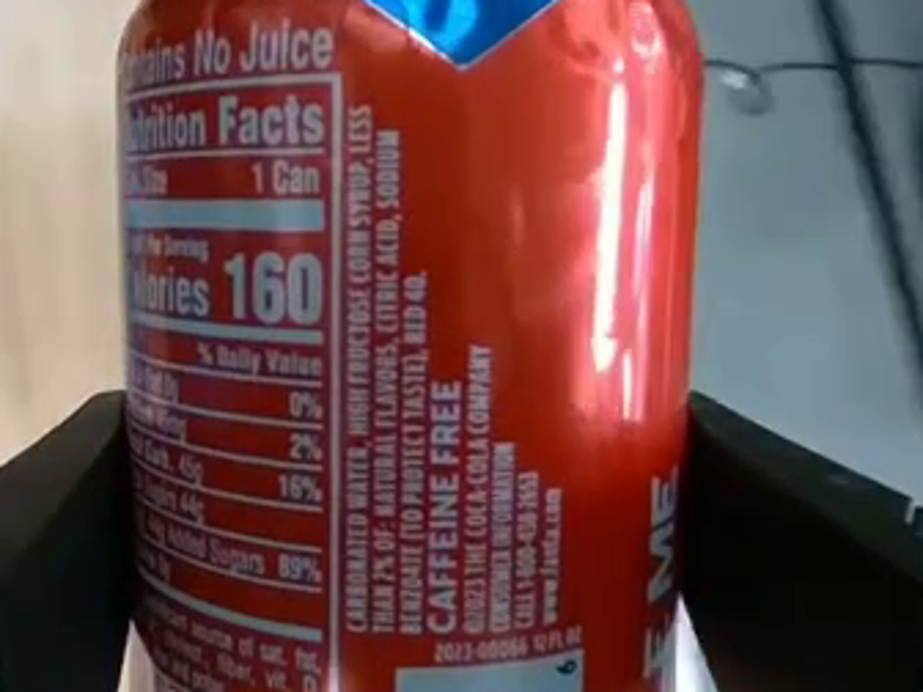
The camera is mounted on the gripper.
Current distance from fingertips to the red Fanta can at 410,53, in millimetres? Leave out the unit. 52
